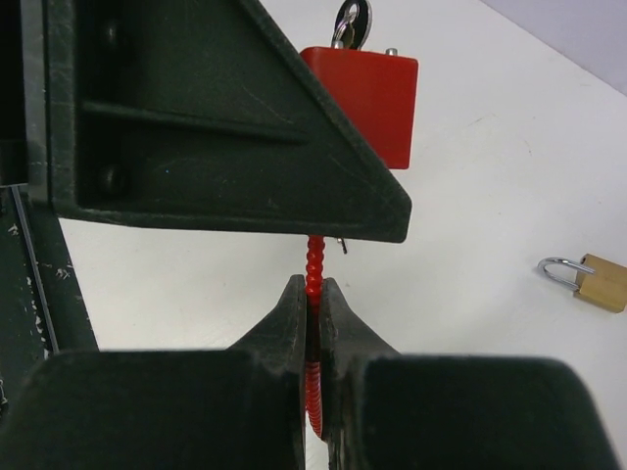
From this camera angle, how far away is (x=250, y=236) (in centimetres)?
41.8

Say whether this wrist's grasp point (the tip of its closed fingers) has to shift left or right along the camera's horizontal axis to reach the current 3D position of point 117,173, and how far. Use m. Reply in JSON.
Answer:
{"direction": "left", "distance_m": 0.045}

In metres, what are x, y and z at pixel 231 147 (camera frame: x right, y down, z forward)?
(-0.020, -0.021, 0.089)

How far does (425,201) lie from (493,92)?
21.1cm

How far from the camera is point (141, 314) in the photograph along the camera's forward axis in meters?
0.378

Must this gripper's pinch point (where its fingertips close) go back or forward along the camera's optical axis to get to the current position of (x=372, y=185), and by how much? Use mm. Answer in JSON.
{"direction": "back", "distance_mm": 54}

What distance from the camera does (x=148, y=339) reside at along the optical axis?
0.366 metres

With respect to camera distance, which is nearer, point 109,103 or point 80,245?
point 109,103

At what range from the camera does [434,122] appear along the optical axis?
490 millimetres

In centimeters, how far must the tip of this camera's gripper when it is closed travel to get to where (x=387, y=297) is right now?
24.2

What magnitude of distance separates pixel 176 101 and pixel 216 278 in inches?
12.78

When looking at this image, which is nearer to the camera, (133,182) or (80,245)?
(133,182)

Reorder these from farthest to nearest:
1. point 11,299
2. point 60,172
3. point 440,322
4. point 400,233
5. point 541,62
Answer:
point 541,62 > point 11,299 > point 440,322 > point 400,233 > point 60,172

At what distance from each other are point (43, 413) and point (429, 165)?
46.4 centimetres

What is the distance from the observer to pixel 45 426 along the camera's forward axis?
0.031 m

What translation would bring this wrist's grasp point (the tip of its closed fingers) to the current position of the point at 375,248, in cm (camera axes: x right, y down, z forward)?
(6.2, -0.9, 25.5)

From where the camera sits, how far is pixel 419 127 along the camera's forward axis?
1.595 feet

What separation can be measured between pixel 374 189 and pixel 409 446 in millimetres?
72

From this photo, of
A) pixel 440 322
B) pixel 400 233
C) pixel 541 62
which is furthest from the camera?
pixel 541 62

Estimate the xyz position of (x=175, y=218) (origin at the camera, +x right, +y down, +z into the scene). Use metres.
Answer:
(-0.033, -0.005, 0.090)

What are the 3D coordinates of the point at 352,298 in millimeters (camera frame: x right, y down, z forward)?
(35, 58, 378)

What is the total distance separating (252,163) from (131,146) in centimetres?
2.8

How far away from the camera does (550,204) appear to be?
0.424 metres

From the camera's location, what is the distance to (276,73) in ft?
0.282

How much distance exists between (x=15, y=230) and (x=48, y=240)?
0.131ft

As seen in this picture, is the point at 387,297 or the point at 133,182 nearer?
the point at 133,182

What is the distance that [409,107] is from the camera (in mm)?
105
